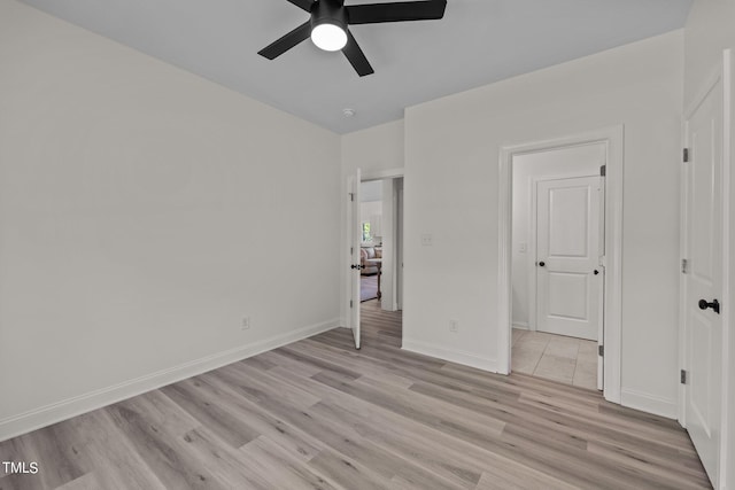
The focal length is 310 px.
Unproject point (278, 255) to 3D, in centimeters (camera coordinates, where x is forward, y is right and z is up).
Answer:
(354, -103, -12)

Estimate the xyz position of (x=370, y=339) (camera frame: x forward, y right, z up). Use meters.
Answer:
(3.81, 0.04, -1.17)

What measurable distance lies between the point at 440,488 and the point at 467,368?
5.02 ft

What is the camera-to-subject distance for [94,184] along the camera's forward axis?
223 centimetres

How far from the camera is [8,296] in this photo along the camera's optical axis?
6.25 ft

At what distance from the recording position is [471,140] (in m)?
2.98

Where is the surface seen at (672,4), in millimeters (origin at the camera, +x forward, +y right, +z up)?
(1879, 1868, 1477)

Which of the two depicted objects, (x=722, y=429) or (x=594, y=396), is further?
(x=594, y=396)

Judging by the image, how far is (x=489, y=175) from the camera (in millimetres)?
2879

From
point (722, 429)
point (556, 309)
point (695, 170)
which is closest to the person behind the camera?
point (722, 429)

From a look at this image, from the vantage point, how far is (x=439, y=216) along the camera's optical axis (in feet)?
10.5

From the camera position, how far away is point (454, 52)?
7.82ft

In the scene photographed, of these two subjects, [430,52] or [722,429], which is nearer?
[722,429]

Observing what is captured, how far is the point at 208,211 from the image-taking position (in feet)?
9.45

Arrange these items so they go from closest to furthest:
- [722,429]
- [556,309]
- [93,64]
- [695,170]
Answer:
[722,429], [695,170], [93,64], [556,309]

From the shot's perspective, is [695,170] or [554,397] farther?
[554,397]

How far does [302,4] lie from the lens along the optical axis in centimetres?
160

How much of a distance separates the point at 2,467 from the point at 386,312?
13.7 feet

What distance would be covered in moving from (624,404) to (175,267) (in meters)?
3.73

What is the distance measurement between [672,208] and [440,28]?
203cm

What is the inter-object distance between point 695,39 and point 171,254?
156 inches

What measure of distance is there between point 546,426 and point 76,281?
337cm

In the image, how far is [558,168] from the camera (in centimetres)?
393
